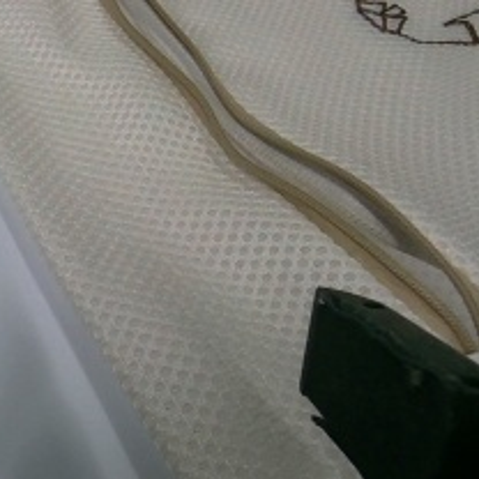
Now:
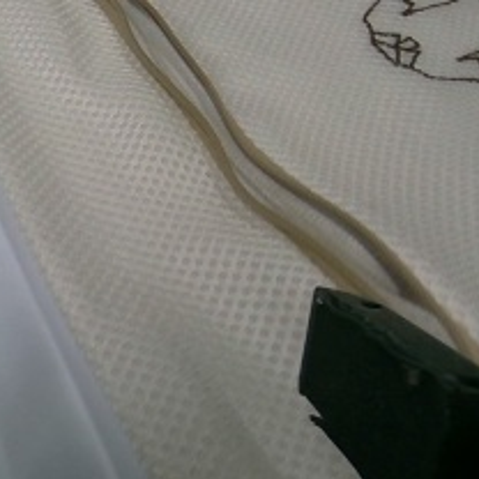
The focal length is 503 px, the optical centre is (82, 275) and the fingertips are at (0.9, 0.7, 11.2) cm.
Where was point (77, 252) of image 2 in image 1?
[70, 218]
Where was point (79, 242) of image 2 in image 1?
[72, 209]
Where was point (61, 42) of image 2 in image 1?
[47, 18]
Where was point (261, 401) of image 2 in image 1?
[276, 372]
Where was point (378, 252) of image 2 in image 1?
[375, 205]
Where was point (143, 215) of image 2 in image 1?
[137, 182]
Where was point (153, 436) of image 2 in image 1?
[165, 412]
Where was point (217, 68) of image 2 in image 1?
[204, 39]
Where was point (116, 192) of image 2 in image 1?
[108, 161]
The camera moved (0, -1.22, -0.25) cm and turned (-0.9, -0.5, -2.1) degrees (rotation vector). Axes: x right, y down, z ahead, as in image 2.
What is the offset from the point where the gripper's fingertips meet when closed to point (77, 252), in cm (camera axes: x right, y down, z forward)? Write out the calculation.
Match in image 1: (70, 218)
Lens distortion: small
With the camera's turn undone = (70, 218) rotated by (0.9, 0.5, 2.1) degrees = (77, 210)
Disparity in y = 210 − 252 = -42 px
Pixels from centre = 210 − 275 = -65 px
Depth = (focal length × move down − pixels from centre × move ahead) ÷ disparity = (503 × (-1.22) − (-65) × (-0.25)) ÷ (-42) = (-613.66 − 16.25) ÷ (-42) = -629.91 ÷ (-42) = 15.0 cm
Right of the camera = (x − centre x) × depth ÷ focal length = (77 − 82) × 15.0 ÷ 503 = -0.1 cm
Down from the camera = (y − centre y) × depth ÷ focal length = (252 − 275) × 15.0 ÷ 503 = -0.7 cm
From the fingertips = (right, down, depth) − fingertips = (-0.1, -0.7, 15.0) − (0.9, 0.7, 11.2) = (-1.0, -1.4, 3.8) cm
Between the fingers? no
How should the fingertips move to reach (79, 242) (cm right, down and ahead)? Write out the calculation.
Match in image 1: (72, 209)
Lens distortion: small
With the camera's turn undone = (72, 209) rotated by (0.9, 0.5, 2.1) degrees = (79, 201)
Disparity in y = 201 − 242 = -41 px
Pixels from centre = 201 − 275 = -74 px
Depth = (focal length × move down − pixels from centre × move ahead) ÷ disparity = (503 × (-1.22) − (-74) × (-0.25)) ÷ (-41) = (-613.66 − 18.5) ÷ (-41) = -632.16 ÷ (-41) = 15.4 cm
Right of the camera = (x − centre x) × depth ÷ focal length = (79 − 82) × 15.4 ÷ 503 = -0.1 cm
Down from the camera = (y − centre y) × depth ÷ focal length = (242 − 275) × 15.4 ÷ 503 = -1.0 cm
From the fingertips = (right, down, depth) − fingertips = (-0.1, -1.0, 15.4) − (0.9, 0.7, 11.2) = (-1.0, -1.7, 4.2) cm
Between the fingers? no
